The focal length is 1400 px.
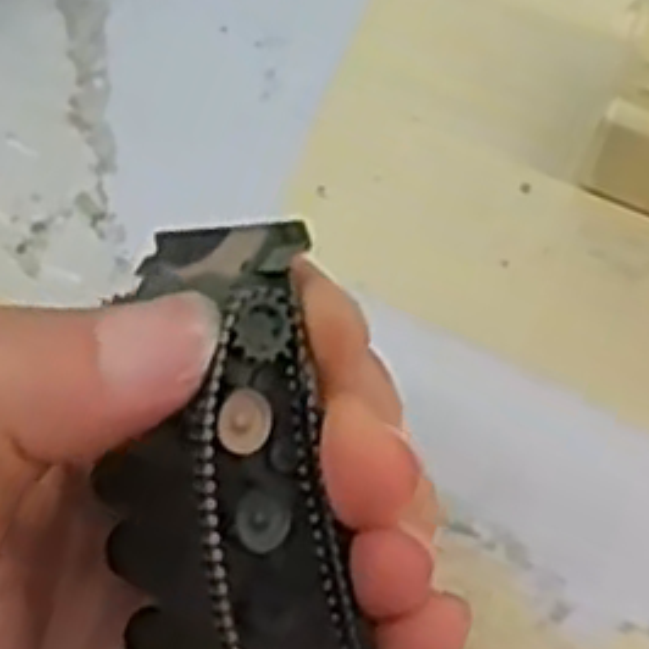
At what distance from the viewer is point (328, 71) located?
0.936ft

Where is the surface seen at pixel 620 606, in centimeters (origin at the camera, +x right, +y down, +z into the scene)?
(5.2, 4.9, 24.9)

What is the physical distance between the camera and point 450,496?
25.6 cm

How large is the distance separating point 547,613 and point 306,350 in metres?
0.092

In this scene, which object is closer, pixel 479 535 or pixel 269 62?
pixel 479 535

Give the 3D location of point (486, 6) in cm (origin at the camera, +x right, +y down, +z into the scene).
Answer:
(3.4, -6.7, 28.7)

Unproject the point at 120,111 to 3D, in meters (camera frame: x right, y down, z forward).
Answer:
(-0.042, -0.043, 0.283)

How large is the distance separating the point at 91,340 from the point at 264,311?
2.2 centimetres

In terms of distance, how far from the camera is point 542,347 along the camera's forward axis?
26.3 cm

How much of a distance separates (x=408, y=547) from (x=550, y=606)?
8.0cm

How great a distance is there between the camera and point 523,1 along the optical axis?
0.941 ft

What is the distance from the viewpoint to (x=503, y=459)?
10.11 inches

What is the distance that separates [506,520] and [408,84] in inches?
3.54

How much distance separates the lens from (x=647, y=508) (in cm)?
25.4

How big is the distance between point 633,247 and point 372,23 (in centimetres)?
7.2

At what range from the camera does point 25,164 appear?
280mm

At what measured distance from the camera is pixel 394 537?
179 millimetres

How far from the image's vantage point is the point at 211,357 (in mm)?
175
